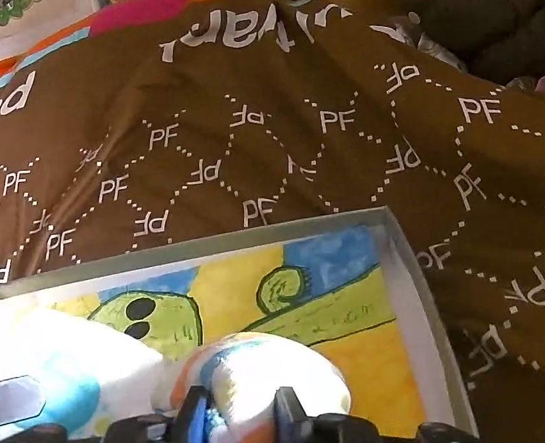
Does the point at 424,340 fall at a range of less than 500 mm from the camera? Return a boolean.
True

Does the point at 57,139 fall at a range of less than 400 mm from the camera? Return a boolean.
False

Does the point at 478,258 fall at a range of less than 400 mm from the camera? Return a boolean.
True

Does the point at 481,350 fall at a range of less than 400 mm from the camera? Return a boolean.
True

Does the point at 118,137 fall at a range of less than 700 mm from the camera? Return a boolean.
True

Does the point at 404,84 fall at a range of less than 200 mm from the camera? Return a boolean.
False

